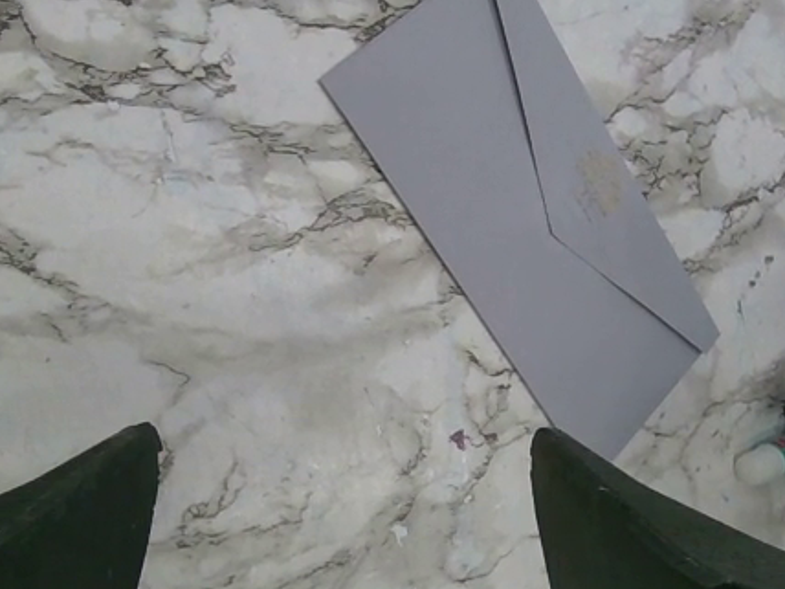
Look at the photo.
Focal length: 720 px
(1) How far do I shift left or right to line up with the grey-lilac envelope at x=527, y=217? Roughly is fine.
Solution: Best guess: 0.07 metres right.
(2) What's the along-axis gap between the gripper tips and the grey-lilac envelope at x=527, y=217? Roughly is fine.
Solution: 0.17 metres more.
